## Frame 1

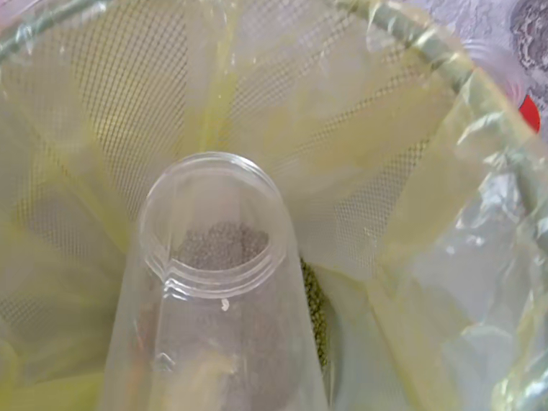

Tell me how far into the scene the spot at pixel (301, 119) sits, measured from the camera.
approx. 247 mm
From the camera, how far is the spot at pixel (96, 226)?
approx. 287 mm
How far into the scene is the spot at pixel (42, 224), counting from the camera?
approx. 238 mm
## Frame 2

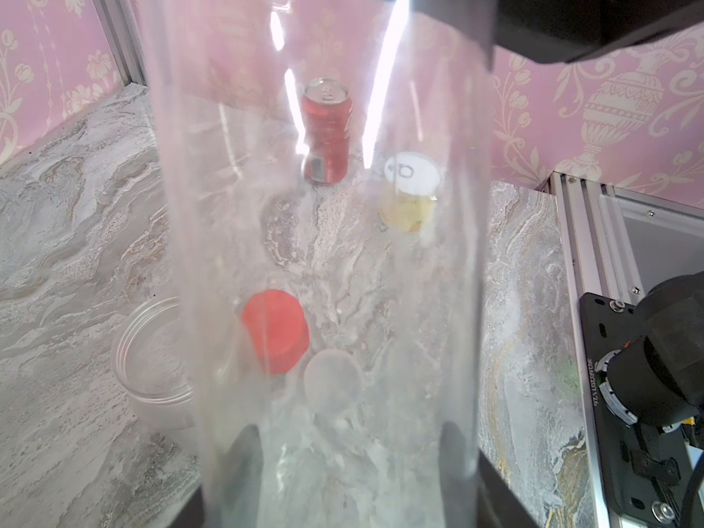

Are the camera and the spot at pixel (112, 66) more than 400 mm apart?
yes
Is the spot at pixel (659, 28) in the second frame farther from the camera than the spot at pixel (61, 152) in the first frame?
no
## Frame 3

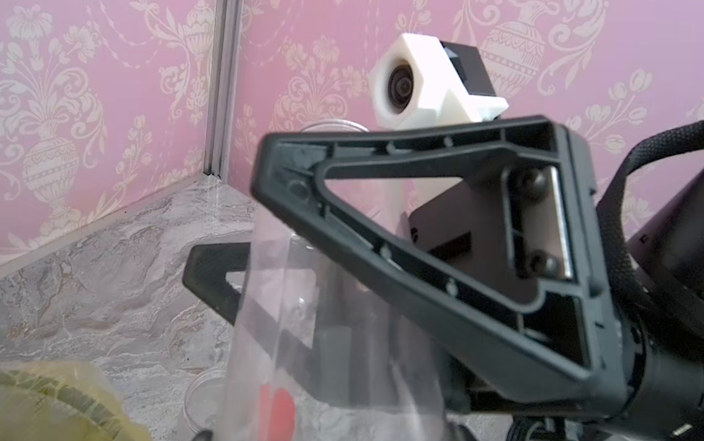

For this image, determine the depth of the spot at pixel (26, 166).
approx. 558 mm
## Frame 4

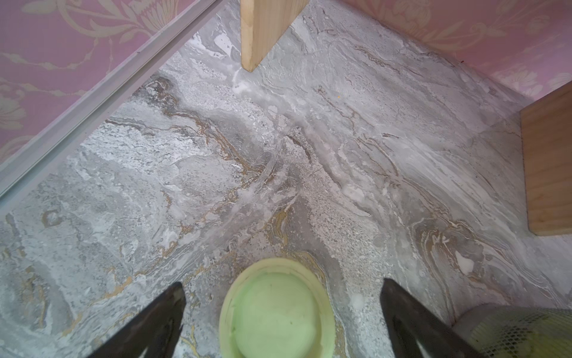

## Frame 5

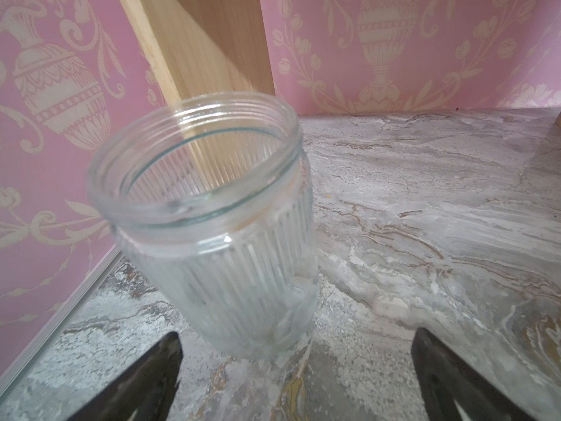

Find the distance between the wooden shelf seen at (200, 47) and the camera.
approx. 199 mm
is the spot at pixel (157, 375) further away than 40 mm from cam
yes
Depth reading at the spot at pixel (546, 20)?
approx. 272 mm
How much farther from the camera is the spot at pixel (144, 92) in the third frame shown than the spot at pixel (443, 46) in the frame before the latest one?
312 mm
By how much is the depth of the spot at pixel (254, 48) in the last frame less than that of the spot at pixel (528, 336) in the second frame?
88 mm
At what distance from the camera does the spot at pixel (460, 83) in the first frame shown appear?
approx. 180 mm
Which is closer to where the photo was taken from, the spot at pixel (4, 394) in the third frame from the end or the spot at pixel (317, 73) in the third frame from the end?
the spot at pixel (4, 394) in the third frame from the end
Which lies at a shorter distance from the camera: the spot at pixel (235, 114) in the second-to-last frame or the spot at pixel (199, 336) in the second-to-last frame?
the spot at pixel (199, 336) in the second-to-last frame
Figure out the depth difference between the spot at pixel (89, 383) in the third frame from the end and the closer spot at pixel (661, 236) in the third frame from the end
approx. 74 mm
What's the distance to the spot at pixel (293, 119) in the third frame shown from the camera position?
approx. 785 mm
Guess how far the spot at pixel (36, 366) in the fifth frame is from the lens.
approx. 186 mm
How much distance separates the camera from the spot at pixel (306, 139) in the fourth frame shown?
approx. 224 mm
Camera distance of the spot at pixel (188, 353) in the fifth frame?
approx. 170 mm
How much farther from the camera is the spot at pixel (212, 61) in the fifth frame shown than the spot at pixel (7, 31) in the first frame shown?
36 mm
